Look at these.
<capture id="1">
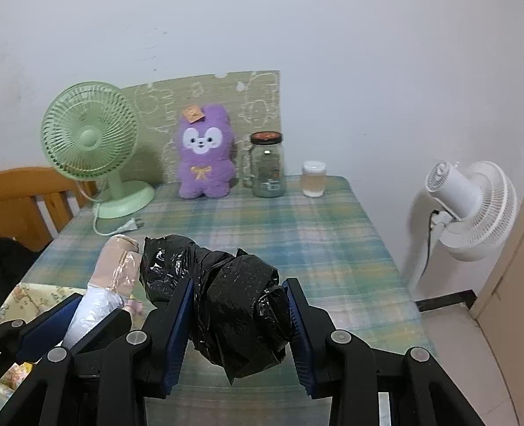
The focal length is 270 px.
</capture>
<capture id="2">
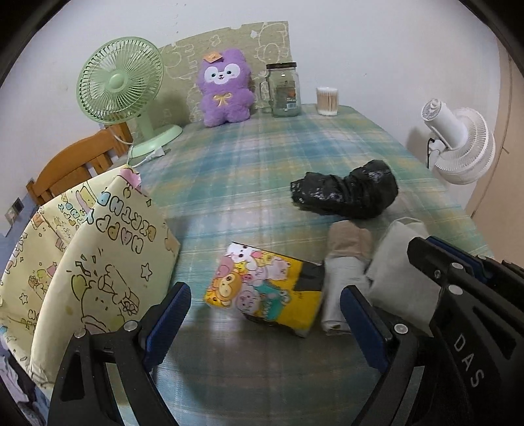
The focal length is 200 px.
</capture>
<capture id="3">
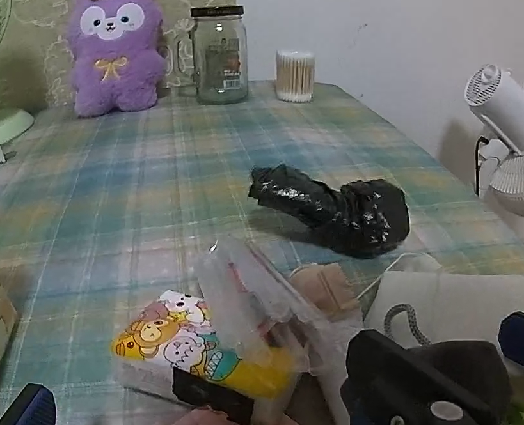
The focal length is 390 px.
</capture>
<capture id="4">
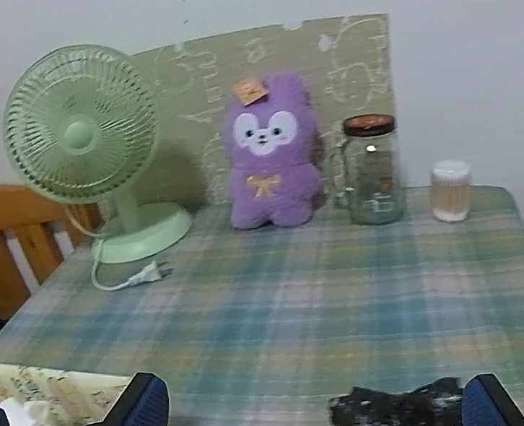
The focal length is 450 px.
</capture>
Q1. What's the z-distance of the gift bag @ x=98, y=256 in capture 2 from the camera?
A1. 0.080 m

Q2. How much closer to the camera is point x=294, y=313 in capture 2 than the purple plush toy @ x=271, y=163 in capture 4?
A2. 0.499 m

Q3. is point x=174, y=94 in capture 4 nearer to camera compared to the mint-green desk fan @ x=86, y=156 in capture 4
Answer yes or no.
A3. no

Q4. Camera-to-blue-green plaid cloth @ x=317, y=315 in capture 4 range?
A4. 0.443 m

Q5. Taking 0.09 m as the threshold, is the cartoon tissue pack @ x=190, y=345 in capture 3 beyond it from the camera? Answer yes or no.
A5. yes

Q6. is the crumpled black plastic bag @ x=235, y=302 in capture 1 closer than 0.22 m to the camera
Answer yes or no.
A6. yes

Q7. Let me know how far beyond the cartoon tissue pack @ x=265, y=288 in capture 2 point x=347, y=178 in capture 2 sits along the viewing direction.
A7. 0.059 m

